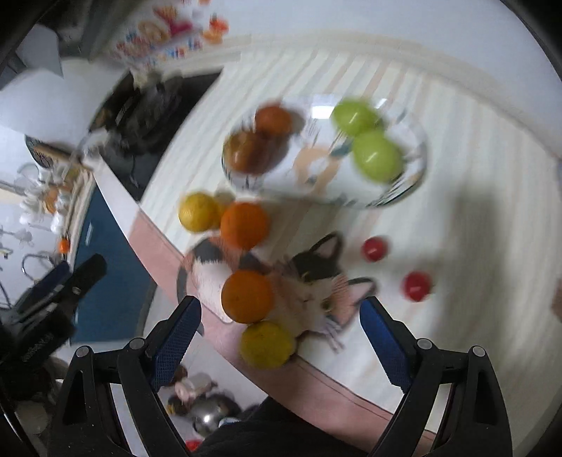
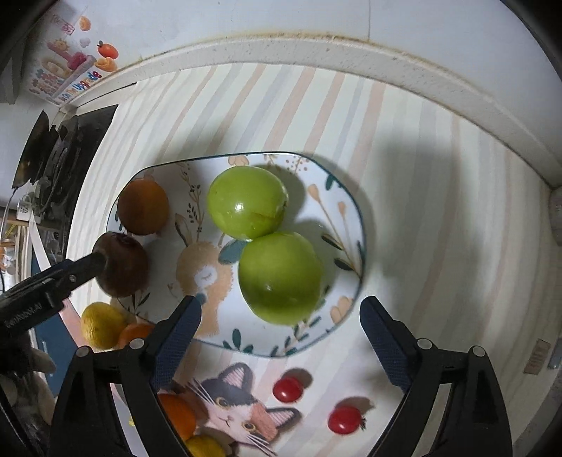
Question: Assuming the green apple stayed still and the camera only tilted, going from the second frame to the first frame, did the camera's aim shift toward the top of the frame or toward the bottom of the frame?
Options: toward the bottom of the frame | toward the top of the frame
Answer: toward the bottom of the frame

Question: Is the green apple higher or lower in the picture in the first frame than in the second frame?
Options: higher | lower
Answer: higher

